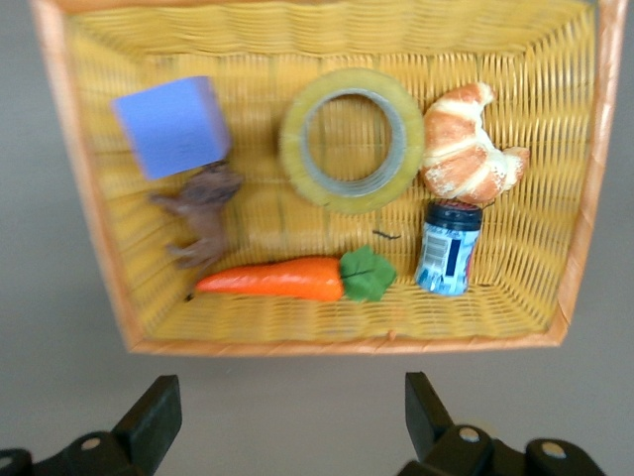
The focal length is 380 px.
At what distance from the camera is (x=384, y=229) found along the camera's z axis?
36.9cm

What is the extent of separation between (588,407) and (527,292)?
7.71 inches

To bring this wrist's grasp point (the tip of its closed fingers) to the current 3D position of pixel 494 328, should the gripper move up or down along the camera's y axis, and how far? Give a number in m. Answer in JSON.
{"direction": "down", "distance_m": 0.023}

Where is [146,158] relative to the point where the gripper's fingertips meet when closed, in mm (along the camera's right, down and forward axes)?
(-117, -120, 117)

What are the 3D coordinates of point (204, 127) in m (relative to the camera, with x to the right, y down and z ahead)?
(-0.082, -0.080, 0.275)

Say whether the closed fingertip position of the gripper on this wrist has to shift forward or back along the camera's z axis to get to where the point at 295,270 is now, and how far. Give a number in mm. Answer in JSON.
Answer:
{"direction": "forward", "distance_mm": 192}

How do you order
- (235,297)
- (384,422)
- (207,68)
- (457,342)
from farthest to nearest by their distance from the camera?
(384,422) > (235,297) > (457,342) > (207,68)

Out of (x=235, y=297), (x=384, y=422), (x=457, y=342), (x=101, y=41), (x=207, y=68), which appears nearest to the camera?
(x=101, y=41)

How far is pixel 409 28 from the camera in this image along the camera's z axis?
0.929 feet

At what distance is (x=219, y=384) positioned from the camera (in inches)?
16.83

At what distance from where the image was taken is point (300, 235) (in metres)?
0.371

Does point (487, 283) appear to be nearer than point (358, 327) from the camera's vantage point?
No

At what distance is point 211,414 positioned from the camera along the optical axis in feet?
1.445

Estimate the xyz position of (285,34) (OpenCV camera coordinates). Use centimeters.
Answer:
(-2.5, -15.5, 28.7)

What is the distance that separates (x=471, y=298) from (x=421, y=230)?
0.273 feet

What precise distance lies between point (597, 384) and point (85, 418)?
0.587 m

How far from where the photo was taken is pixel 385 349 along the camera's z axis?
0.342m

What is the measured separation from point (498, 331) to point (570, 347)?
0.125 m

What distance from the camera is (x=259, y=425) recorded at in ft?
1.460

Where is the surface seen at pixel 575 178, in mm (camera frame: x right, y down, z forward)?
(204, -48, 303)

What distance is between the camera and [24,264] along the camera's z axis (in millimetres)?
383

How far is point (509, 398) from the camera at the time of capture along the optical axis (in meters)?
0.431

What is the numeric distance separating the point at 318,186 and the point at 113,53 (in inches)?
7.34

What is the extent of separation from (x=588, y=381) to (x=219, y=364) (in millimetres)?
410

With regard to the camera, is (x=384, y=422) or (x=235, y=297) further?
(x=384, y=422)

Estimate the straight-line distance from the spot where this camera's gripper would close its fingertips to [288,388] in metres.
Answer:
0.286

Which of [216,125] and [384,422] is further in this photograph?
[384,422]
